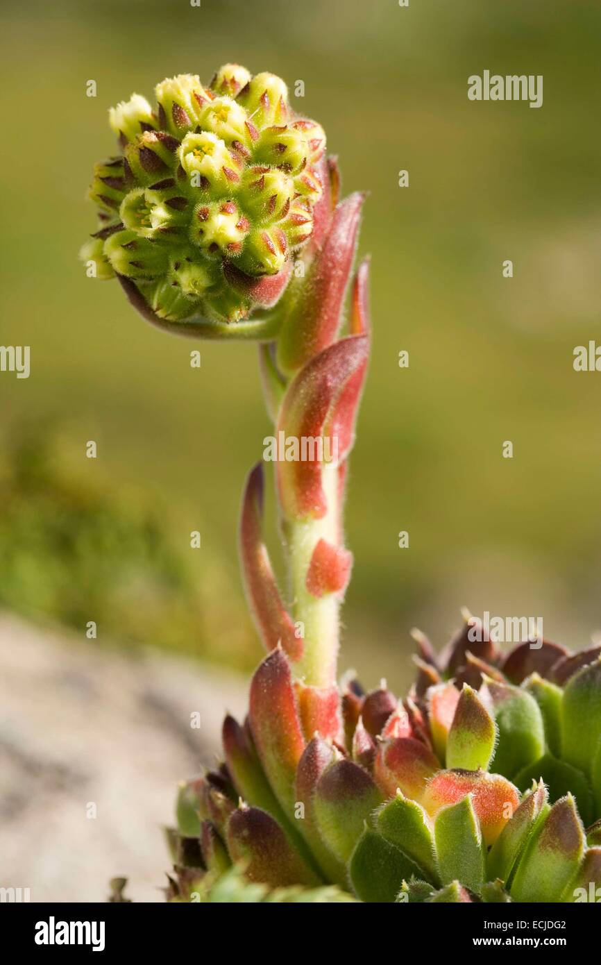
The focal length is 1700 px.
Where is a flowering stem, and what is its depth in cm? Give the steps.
Location: (305, 600)
Edges: (314, 685), (324, 465)
Span in pixels = sqrt((324 - 314)**2 + (685 - 465)**2) = 220 px
True span ~ 2.7 cm
Distance = focal length * true span / span in pixels = 1700 * 2.7 / 220 = 20.9 cm
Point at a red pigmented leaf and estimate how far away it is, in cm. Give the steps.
Location: (264, 575)
Edges: (250, 473), (292, 660)
Span in pixels = sqrt((292 - 250)**2 + (660 - 473)**2) = 192 px
True span ~ 2.3 cm
Distance = focal length * true span / span in pixels = 1700 * 2.3 / 192 = 20.4 cm
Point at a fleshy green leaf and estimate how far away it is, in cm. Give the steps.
Location: (551, 855)
Edges: (529, 900), (573, 798)
Span in pixels = sqrt((573 - 529)**2 + (900 - 798)**2) = 111 px
True span ~ 1.2 cm
Distance = focal length * true span / span in pixels = 1700 * 1.2 / 111 = 18.4 cm
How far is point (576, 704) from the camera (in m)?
0.204
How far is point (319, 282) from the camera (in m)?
0.199
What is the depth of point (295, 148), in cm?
18.6
